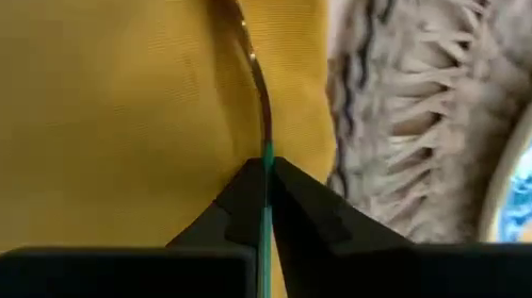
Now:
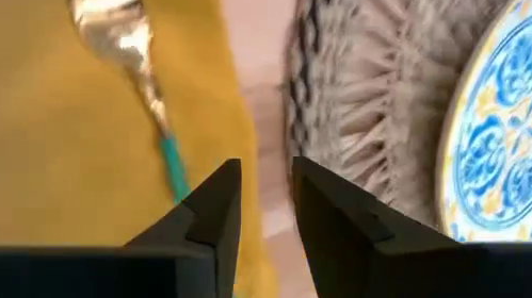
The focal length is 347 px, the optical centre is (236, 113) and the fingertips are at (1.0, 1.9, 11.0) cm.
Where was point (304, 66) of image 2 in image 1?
[365, 41]
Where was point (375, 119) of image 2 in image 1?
[431, 121]
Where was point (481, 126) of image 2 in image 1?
out of view
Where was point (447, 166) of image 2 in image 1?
[505, 190]
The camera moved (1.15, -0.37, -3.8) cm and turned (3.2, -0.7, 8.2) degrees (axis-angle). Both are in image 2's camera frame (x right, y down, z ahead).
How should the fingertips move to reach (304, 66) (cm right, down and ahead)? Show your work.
Same point in image 1: (365, 41)
Lens distortion: small
Without the rotation = (365, 41) rotated by (-3.2, 0.7, -8.2) degrees = (358, 43)
Disparity in x = 358 - 304 = 54 px
Pixels from centre = 358 - 236 = 122 px
Depth = (focal length * move right - pixels from centre * move ahead) / disparity = (347 * 1.15 - 122 * (-3.8)) / 54 = (399.05 - (-463.6)) / 54 = 862.65 / 54 = 16.0 cm
Right of the camera = (x - centre x) * depth / focal length = (304 - 236) * 16.0 / 347 = 3.1 cm
Down from the camera = (y - centre y) * depth / focal length = (66 - 113) * 16.0 / 347 = -2.2 cm
From the fingertips = (right, down, depth) - fingertips = (3.1, -2.2, 16.0) - (1.0, 1.9, 11.0) = (2.1, -4.1, 5.0) cm
Would closing now pinch that exact spot? no
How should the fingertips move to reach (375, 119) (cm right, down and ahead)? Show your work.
Same point in image 1: (431, 121)
Lens distortion: small
Without the rotation = (431, 121) rotated by (-3.2, 0.7, -8.2) degrees = (437, 112)
Disparity in x = 437 - 375 = 62 px
Pixels from centre = 437 - 236 = 201 px
Depth = (focal length * move right - pixels from centre * move ahead) / disparity = (347 * 1.15 - 201 * (-3.8)) / 62 = (399.05 - (-763.8)) / 62 = 1162.85 / 62 = 18.8 cm
Right of the camera = (x - centre x) * depth / focal length = (375 - 236) * 18.8 / 347 = 7.5 cm
Down from the camera = (y - centre y) * depth / focal length = (119 - 113) * 18.8 / 347 = 0.3 cm
From the fingertips = (right, down, depth) - fingertips = (7.5, 0.3, 18.8) - (1.0, 1.9, 11.0) = (6.5, -1.6, 7.8) cm
Would closing now pinch that exact spot? no
